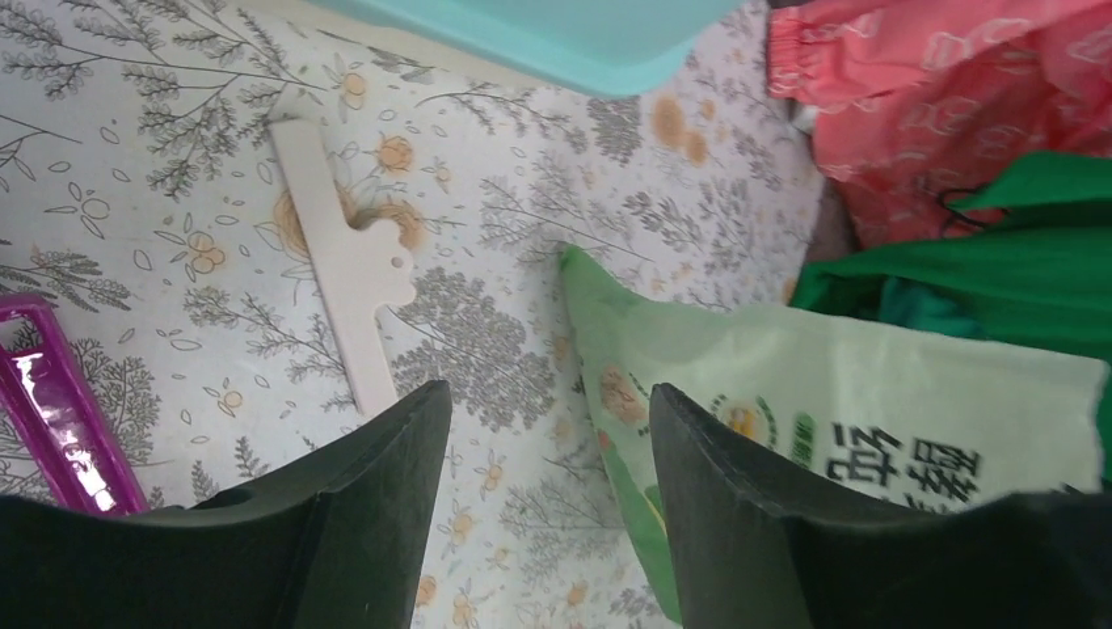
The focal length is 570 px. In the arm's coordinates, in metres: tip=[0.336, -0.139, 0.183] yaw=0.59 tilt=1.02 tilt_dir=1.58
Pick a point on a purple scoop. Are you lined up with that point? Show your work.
Purple scoop: pixel (47, 400)
Spot straight below the gripper: (317, 336)
Gap right in the image: about -0.101 m
Gap up in the image: about -0.014 m
Image right, in the arm's axes = (cos(yaw), sin(yaw)) = (cos(0.59), sin(0.59)) = (0.831, 0.556)
Image up, in the arm's axes = (-sin(yaw), cos(yaw)) = (-0.556, 0.831)
Move = gap right * image right + gap up * image up = -0.101 * (0.831, 0.556) + (-0.014) * (-0.556, 0.831) = (-0.076, -0.068) m
Goal = tip + move = (0.336, -0.139) + (-0.076, -0.068) = (0.260, -0.207) m
Length of the move = sqrt((-0.076)^2 + (-0.068)^2) = 0.102 m
Lined up (within 0.02 m)? 0.102 >= 0.02, so no
